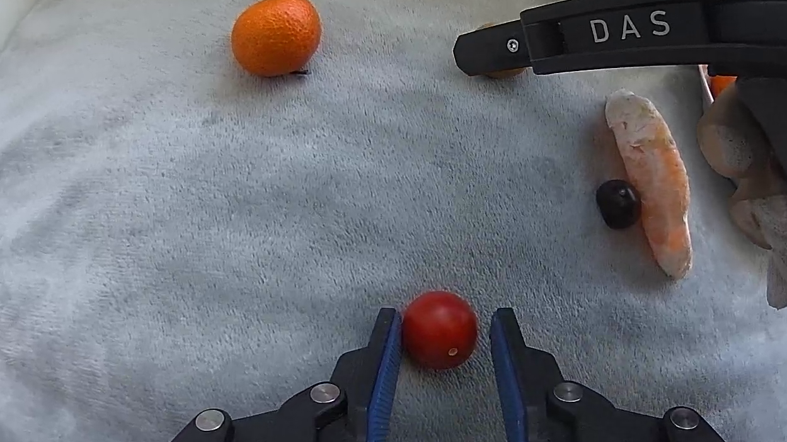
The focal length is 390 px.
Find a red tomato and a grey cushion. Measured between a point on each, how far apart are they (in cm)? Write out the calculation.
Red tomato: at (438, 322), depth ≈ 11.2 cm
Grey cushion: at (176, 234), depth ≈ 10.9 cm
Offset in the image plane ≈ 9.4 cm
Depth offset = 11.2 − 10.9 = 0.3 cm
Straight-line distance = √(offset in the image plane² + depth offset²) = √(9.4² + 0.3²) = 9.4 cm
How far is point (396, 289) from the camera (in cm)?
13.1
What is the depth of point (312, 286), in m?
0.12
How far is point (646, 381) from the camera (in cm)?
14.7
